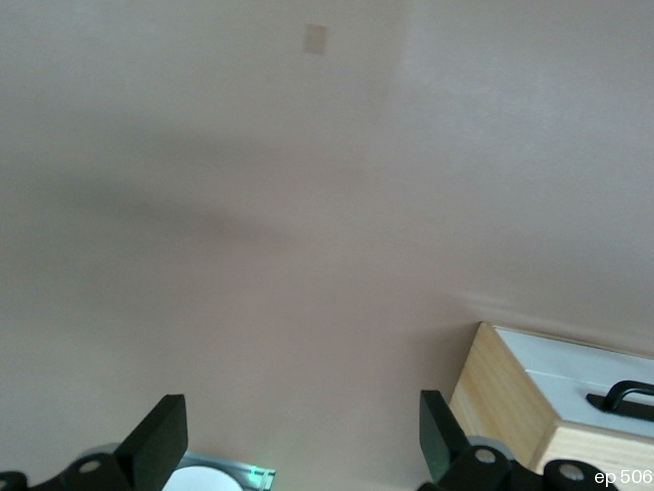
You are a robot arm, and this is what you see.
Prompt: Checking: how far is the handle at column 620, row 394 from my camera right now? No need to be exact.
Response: 0.42 m

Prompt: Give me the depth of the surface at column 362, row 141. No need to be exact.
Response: 0.48 m

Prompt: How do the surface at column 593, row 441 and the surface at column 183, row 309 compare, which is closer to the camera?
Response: The surface at column 593, row 441

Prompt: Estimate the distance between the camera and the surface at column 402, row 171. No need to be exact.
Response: 0.49 m

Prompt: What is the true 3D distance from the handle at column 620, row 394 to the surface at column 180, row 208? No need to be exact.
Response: 0.55 m

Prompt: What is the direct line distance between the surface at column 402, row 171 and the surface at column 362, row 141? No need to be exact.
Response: 0.06 m

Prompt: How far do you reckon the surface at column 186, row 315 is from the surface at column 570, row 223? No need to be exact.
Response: 0.54 m

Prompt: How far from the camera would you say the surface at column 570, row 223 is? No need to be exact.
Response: 0.52 m

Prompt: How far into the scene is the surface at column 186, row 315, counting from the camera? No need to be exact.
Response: 0.56 m

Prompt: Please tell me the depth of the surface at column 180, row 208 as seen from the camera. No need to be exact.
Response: 0.51 m

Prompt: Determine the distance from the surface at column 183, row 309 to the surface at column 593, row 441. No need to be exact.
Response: 0.51 m

